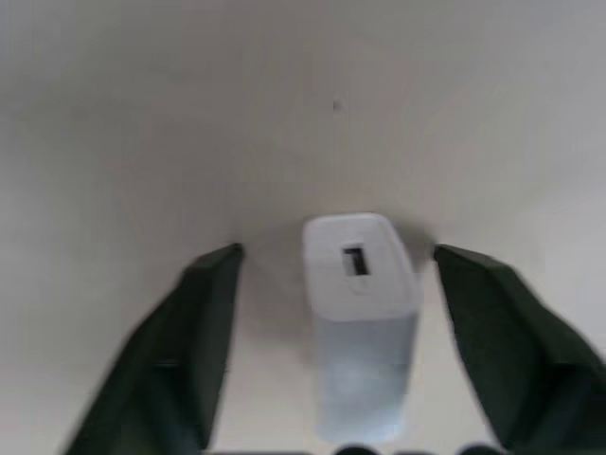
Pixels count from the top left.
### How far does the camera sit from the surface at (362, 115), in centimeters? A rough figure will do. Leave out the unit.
8

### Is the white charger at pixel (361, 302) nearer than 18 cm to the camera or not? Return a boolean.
true

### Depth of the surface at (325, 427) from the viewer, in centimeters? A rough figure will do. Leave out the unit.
10

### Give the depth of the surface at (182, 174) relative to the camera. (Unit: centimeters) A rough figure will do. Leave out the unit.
9

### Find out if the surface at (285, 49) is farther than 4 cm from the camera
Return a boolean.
true

